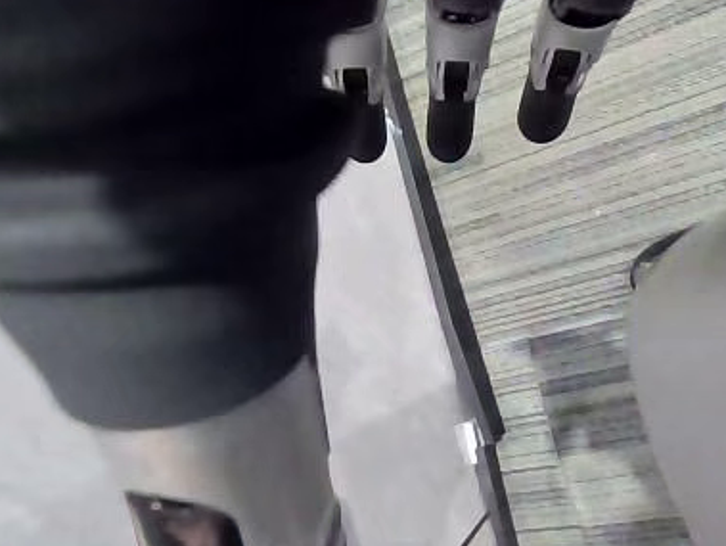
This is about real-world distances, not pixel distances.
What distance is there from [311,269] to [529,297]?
1.928ft

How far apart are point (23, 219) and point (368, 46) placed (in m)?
0.107

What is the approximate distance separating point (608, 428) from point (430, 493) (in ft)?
0.712

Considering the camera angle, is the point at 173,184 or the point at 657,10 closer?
the point at 173,184

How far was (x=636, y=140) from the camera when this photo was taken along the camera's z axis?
0.568m

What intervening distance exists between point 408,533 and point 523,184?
14.87 inches

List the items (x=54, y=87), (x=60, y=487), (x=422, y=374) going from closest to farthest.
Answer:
(x=54, y=87)
(x=60, y=487)
(x=422, y=374)

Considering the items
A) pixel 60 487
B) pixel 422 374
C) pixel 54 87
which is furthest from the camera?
pixel 422 374

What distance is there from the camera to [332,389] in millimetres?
398

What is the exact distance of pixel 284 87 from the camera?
48 mm

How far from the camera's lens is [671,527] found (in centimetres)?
54.7

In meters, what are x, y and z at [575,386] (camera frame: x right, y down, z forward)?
(0.223, 0.118, 0.593)

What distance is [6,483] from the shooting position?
205 millimetres

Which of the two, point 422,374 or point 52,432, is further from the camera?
point 422,374

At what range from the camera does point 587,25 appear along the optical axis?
131mm

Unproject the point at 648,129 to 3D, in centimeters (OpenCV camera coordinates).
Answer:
(28.4, -14.3, 56.3)

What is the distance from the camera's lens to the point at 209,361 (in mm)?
53

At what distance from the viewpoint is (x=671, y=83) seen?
554mm

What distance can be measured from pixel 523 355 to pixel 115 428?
0.604 m

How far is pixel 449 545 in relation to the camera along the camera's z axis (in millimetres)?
489

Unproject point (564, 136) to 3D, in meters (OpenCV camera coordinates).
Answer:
(0.212, -0.144, 0.603)

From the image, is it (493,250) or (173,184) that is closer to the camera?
(173,184)

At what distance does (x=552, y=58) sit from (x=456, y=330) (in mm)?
499
